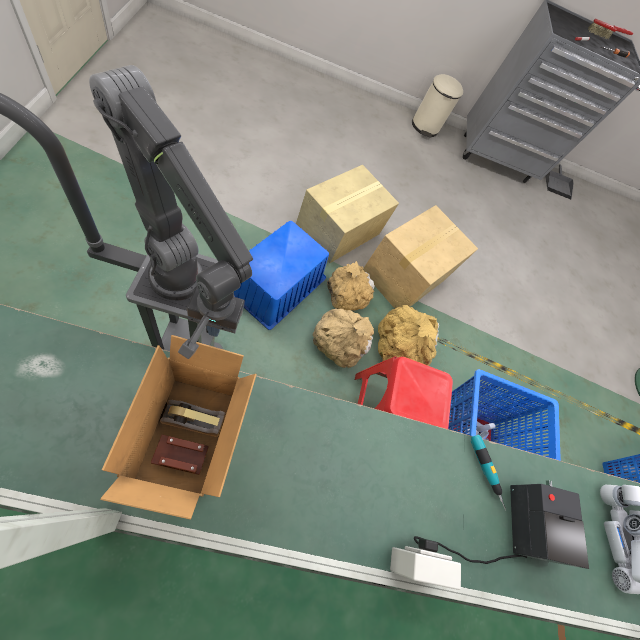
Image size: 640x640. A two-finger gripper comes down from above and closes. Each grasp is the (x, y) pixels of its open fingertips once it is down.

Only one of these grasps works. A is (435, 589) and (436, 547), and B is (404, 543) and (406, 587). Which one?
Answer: A

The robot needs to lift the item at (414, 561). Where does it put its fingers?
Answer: [[430, 587], [431, 546]]

